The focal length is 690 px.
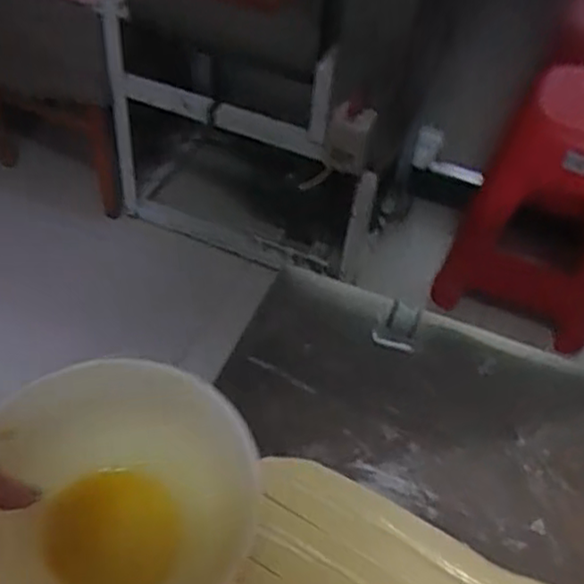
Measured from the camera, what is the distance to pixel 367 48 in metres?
1.316

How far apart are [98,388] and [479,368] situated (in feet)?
1.302

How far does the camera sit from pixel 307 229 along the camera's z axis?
1790 mm

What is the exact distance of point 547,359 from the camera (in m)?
0.705

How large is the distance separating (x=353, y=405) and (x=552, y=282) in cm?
121.5

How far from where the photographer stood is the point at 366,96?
1.400 m

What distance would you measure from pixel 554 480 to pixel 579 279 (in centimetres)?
110.7

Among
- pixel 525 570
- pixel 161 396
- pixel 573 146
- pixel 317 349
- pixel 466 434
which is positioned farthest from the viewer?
pixel 573 146

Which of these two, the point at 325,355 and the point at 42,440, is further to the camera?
the point at 325,355

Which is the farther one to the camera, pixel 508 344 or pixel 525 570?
pixel 508 344

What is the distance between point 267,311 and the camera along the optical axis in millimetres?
658

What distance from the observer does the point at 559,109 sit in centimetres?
159.7

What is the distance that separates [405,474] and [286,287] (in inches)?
8.38

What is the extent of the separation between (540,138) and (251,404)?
1.211 m

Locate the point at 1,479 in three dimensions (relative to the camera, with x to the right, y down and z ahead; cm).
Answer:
(-14.0, 9.0, 31.6)

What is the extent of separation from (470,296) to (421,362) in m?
1.156

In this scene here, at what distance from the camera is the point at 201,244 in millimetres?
1929

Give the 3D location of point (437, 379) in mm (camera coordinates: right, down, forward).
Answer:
(131, 81, 633)

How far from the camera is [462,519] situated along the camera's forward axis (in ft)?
1.764

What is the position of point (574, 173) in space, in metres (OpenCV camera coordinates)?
(0.605, -0.251, 1.555)

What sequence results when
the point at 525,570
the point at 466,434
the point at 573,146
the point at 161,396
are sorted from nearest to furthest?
the point at 161,396
the point at 525,570
the point at 466,434
the point at 573,146

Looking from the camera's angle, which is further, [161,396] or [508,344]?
[508,344]

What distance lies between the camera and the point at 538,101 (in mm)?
1621
